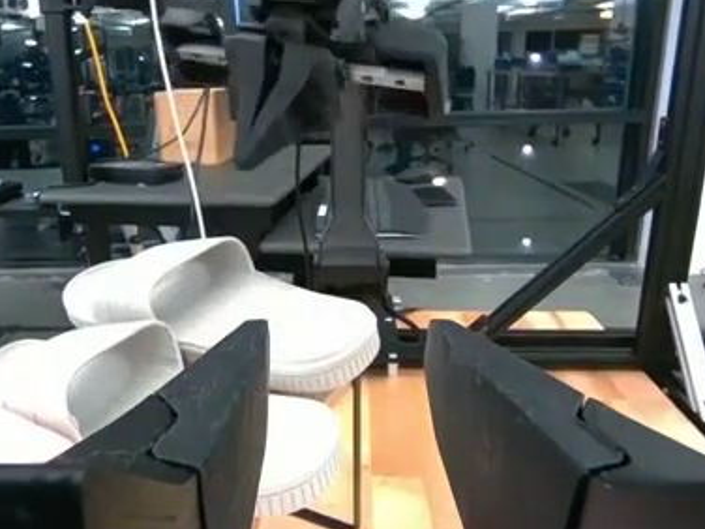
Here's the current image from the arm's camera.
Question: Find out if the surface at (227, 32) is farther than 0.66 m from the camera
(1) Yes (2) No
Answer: 2

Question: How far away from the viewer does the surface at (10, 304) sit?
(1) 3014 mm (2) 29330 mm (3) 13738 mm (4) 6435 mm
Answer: 1

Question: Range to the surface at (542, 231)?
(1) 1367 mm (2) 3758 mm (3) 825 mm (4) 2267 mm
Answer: 2

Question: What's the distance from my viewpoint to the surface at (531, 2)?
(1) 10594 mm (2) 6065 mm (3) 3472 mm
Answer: 3

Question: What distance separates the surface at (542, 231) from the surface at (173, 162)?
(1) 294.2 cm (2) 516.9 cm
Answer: 1

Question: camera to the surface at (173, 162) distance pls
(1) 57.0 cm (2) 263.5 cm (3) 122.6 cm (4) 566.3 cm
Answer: 3

